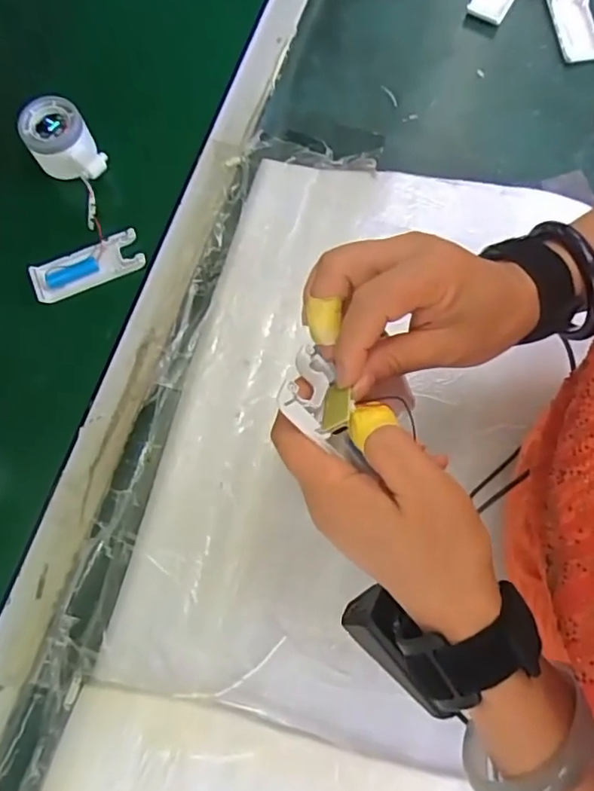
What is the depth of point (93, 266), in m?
0.539
